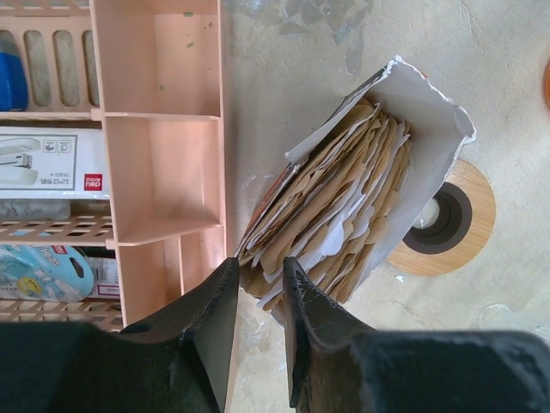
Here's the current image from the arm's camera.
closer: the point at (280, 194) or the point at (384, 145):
the point at (280, 194)
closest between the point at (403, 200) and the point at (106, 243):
the point at (403, 200)
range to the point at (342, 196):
168 millimetres
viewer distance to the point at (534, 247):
298 millimetres
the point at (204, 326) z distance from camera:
76 millimetres
